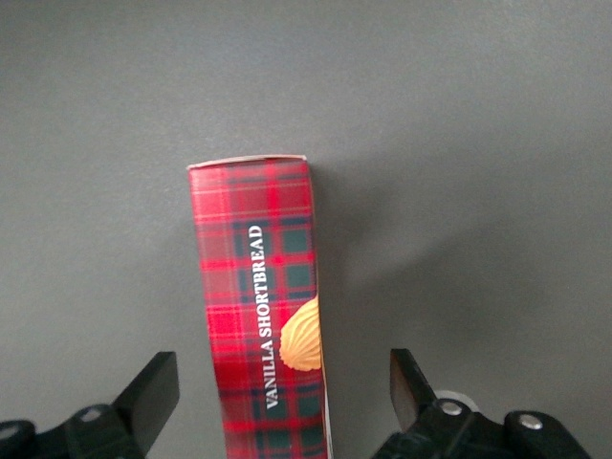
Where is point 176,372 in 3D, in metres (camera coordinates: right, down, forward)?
(-0.054, 0.056, 0.150)

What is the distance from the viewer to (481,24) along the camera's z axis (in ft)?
0.684

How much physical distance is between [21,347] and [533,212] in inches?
13.03

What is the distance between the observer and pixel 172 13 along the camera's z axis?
0.679 ft

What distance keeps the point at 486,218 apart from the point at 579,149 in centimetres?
6.7

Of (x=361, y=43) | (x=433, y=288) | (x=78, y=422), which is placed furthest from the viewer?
(x=433, y=288)

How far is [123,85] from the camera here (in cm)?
21.2

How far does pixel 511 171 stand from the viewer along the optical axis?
0.723 feet

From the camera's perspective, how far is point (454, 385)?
0.240 meters

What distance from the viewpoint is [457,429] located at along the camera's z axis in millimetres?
94

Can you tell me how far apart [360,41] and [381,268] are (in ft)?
0.435

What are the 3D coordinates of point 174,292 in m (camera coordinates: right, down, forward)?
(-0.084, 0.036, 0.230)

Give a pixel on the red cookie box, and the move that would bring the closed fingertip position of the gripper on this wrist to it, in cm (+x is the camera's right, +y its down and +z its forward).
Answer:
(263, 305), offset (-0.4, -2.8, -3.4)

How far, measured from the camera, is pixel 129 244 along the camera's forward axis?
0.741 ft

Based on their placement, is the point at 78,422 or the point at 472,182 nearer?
the point at 78,422

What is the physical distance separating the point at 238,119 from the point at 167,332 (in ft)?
0.457

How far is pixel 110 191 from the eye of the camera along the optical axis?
221 millimetres
